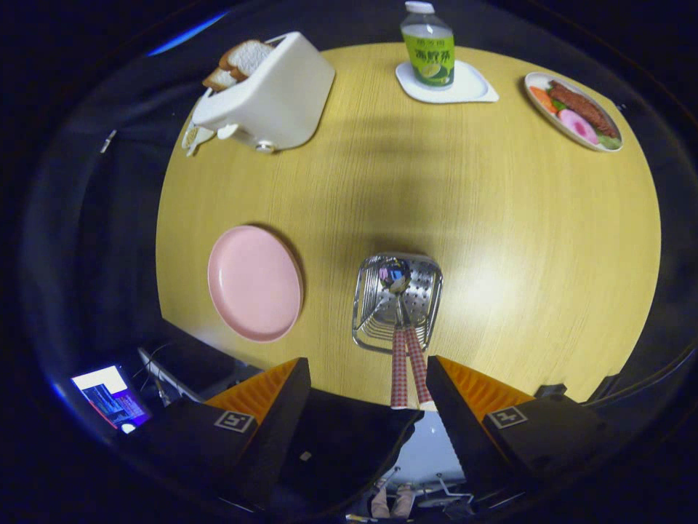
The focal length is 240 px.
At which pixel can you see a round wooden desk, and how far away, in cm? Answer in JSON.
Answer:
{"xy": [516, 240], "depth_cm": 24.0}

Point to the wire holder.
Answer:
(374, 327)

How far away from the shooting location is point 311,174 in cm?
33.4

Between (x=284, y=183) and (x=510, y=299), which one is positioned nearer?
(x=510, y=299)

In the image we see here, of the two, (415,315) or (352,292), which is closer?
(415,315)

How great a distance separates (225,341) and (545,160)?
26.59 inches

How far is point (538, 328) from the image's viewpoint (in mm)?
230

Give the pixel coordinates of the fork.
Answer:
(418, 364)

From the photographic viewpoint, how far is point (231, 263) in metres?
0.391

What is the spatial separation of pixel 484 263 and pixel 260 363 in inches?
17.03

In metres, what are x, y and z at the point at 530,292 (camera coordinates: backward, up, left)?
(-0.235, -0.041, -0.227)

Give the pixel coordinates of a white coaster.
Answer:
(472,87)

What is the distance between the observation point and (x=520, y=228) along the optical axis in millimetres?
237

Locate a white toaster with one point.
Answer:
(276, 99)

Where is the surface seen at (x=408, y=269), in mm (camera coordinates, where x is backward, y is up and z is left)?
(-270, -10, -68)

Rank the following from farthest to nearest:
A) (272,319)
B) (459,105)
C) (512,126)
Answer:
(272,319), (459,105), (512,126)

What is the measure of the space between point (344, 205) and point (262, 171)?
17.4 cm

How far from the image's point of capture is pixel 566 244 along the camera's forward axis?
21.2 cm

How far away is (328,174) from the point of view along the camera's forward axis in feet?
1.064

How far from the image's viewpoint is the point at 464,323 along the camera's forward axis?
0.874 feet

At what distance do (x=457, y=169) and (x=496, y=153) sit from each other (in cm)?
6.5

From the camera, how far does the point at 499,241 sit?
0.249 meters

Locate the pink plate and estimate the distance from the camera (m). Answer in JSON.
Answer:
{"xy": [254, 282], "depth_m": 0.380}
